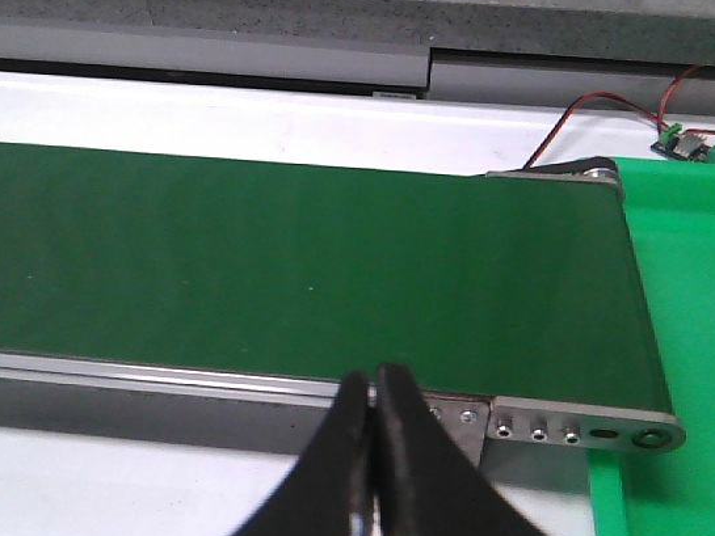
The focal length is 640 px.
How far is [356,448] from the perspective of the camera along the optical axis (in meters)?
0.086

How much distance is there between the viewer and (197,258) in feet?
1.109

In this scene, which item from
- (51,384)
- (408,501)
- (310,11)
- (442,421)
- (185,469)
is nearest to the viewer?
(408,501)

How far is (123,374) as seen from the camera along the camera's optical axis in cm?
29.7

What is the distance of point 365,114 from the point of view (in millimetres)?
536

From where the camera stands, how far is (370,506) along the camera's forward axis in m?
0.082

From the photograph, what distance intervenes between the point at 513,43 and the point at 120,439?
1.273 ft

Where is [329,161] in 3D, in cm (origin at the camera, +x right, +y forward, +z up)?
(-2.1, 49.6, 8.2)

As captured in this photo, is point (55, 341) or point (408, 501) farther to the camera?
point (55, 341)

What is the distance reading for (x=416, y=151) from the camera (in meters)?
0.503

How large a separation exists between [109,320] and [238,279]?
6.2cm

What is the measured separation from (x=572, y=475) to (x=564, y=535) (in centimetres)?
3.1

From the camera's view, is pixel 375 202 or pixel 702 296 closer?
pixel 375 202

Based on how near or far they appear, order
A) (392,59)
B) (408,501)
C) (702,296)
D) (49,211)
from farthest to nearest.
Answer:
(392,59)
(702,296)
(49,211)
(408,501)

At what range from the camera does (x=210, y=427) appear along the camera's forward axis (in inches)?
13.22

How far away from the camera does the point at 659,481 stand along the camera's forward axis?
32.0 centimetres

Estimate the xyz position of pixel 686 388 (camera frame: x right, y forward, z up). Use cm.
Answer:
(17.9, 35.4, -6.6)

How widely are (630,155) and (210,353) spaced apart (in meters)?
0.363

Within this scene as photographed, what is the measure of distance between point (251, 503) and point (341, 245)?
0.135 metres

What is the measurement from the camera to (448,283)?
324 millimetres

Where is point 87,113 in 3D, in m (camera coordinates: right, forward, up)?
(-0.223, 0.538, 0.128)

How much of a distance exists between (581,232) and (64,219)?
0.282 m
